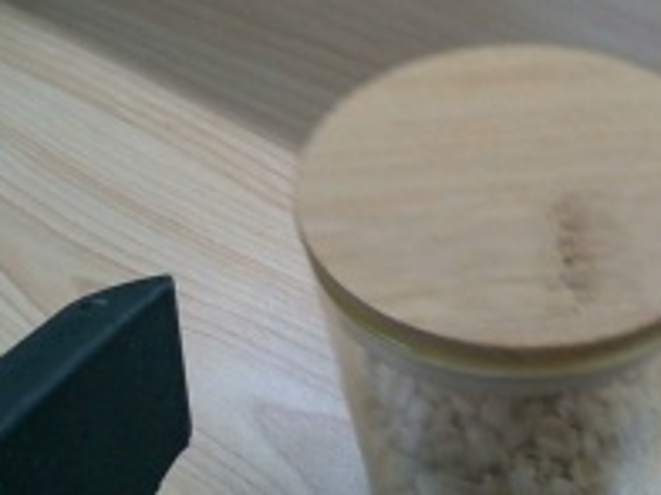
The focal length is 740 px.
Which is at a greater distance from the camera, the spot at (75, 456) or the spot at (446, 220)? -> The spot at (446, 220).
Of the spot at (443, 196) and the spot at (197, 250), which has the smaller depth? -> The spot at (443, 196).
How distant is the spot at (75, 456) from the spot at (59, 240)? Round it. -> 7 inches.
